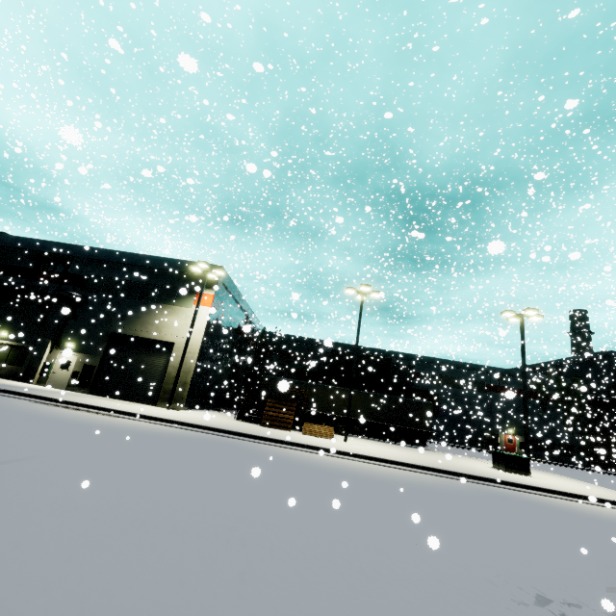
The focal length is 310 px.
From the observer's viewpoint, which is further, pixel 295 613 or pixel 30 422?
pixel 30 422

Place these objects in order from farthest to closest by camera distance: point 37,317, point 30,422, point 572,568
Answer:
point 37,317, point 30,422, point 572,568

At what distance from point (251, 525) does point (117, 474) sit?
3318 millimetres

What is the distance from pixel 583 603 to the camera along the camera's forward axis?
14.4ft

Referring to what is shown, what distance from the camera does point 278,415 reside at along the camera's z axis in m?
19.8

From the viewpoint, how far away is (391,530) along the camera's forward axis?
19.5 ft

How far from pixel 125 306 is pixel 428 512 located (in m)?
23.8

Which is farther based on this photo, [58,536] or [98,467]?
[98,467]

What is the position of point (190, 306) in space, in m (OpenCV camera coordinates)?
(-9.01, -0.11, 23.53)

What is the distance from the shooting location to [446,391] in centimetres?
4216

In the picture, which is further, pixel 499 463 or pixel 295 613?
pixel 499 463

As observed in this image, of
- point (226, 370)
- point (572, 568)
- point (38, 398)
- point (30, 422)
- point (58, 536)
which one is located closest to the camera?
point (58, 536)

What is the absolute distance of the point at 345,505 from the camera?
277 inches

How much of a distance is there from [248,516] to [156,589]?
8.23 feet

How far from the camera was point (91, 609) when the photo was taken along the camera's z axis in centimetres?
273

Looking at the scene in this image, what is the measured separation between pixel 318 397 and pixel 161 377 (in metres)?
13.0

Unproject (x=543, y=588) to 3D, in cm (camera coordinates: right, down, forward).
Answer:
(355, 424, 465)

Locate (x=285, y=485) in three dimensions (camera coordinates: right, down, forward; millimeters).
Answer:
(-575, 4516, 7832)

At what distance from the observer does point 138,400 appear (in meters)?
21.7

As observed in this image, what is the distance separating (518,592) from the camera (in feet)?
14.4

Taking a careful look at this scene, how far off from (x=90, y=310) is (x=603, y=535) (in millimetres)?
29506

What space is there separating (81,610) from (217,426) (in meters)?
12.8

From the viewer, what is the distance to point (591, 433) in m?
44.3
